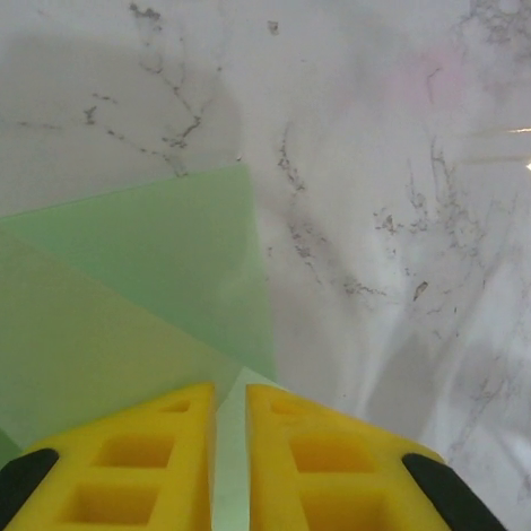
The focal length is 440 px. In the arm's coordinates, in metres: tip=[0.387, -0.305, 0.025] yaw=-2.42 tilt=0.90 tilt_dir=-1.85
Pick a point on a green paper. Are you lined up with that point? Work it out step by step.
Green paper: at (45, 347)
Spot straight below the gripper: (193, 392)
Error right in the picture ≈ -0.037 m
Error up in the picture ≈ 0.019 m
Picture right, in the arm's axes = (cos(yaw), sin(yaw)) = (cos(-2.42), sin(-2.42)) = (-0.751, -0.661)
Picture up, in the arm's axes = (-sin(yaw), cos(yaw)) = (0.661, -0.751)
Move = error right * picture right + error up * picture up = -0.037 * (-0.751, -0.661) + 0.019 * (0.661, -0.751) = (0.040, 0.010) m
Goal = tip + move = (0.387, -0.305) + (0.040, 0.010) = (0.427, -0.295) m
Length of the move = sqrt(0.040^2 + 0.010^2) = 0.041 m
Lined up (within 0.02 m)? 0.041 >= 0.02, so no
